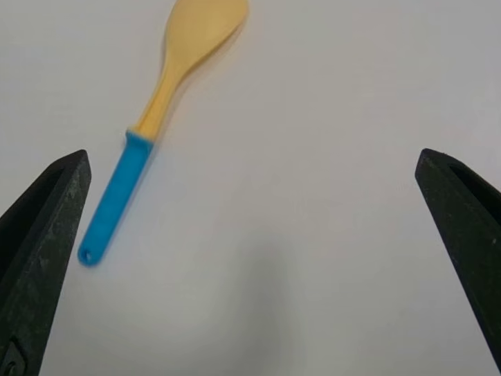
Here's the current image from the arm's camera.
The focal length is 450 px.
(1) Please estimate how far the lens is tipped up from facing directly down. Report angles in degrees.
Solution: 12
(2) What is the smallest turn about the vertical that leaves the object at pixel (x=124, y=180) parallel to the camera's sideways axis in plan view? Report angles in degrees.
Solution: 64
